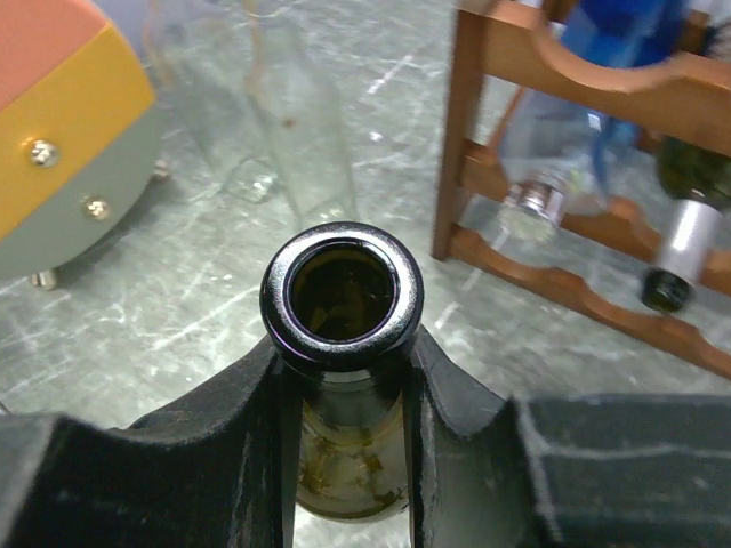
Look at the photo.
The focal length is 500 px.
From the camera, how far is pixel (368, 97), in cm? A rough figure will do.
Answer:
58 centimetres
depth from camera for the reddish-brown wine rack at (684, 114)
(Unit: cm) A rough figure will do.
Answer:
23 centimetres
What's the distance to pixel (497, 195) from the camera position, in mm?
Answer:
357 millimetres
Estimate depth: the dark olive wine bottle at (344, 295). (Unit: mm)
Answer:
111 millimetres
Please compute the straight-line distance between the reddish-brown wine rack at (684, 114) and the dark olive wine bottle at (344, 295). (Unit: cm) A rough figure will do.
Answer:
22 centimetres
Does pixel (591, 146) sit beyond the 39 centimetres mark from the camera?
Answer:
no
